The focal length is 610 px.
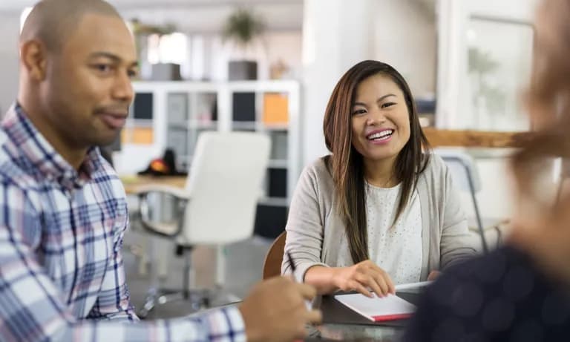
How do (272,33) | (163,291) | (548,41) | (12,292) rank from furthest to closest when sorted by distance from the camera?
1. (272,33)
2. (163,291)
3. (12,292)
4. (548,41)

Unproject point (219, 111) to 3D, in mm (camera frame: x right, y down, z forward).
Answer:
(-704, -636, 6590)

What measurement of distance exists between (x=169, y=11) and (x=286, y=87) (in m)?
4.19

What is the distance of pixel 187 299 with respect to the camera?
375 cm

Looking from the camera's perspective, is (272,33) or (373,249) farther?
(272,33)

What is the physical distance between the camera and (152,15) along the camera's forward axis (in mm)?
9617

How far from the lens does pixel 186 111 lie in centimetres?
671

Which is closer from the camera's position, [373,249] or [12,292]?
[12,292]

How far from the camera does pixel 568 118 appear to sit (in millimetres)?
405

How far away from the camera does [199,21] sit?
9.80 metres

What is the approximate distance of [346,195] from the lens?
1427mm

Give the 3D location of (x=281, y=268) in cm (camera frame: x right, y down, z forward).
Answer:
(-1, 23, 144)

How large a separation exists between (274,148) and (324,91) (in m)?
2.16

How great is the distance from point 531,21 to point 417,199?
103cm

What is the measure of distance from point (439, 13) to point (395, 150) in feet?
10.4

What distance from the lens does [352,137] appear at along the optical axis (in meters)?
1.41

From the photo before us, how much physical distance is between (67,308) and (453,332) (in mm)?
419

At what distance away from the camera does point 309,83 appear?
4.36 metres

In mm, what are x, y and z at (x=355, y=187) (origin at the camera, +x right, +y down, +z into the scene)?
(167, 38, 1449)

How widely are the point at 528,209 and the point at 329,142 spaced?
1.06 meters

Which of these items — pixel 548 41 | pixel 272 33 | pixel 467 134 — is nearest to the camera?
pixel 548 41

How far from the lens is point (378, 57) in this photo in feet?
15.1

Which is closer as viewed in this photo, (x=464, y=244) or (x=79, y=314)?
(x=79, y=314)
